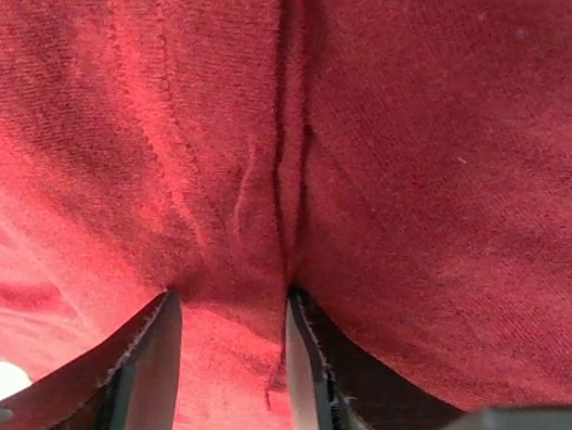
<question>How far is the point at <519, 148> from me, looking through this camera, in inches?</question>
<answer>3.4 in</answer>
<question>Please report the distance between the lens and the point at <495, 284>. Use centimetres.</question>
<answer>11.1 cm</answer>
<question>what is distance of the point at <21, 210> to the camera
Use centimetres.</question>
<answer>12.6 cm</answer>
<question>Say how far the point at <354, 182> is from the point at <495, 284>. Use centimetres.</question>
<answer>3.4 cm</answer>
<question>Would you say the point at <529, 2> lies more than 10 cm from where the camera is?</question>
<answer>no</answer>
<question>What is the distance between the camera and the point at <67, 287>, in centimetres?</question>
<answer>15.2 cm</answer>
